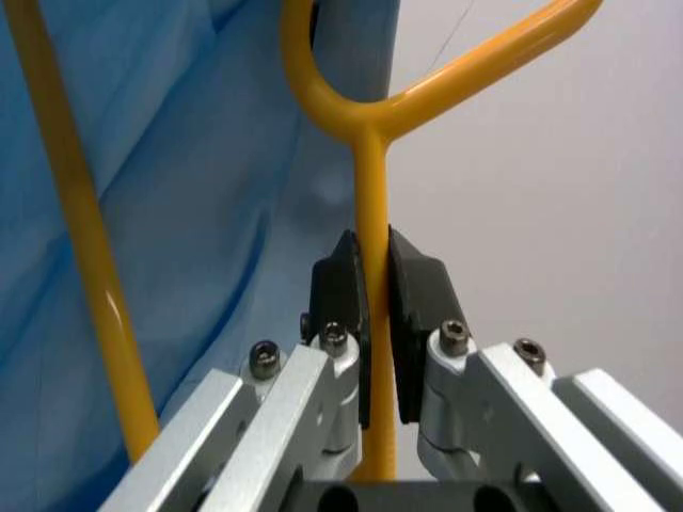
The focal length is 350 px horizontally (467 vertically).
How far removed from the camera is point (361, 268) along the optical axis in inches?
4.50

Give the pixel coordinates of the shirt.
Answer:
(160,159)

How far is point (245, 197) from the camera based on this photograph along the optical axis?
0.549ft

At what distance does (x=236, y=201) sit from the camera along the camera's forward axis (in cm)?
16.6

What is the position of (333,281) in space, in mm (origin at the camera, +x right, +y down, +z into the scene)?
(-1, 5, 108)

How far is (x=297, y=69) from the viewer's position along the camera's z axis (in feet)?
0.415

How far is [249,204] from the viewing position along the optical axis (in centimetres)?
16.8

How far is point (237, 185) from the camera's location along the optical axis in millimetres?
165

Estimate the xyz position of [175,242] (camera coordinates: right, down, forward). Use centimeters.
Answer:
(-7.8, -0.5, 16.5)

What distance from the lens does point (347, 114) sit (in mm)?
124

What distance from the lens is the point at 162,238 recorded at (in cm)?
16.3

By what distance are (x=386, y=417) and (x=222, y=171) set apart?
0.110 metres
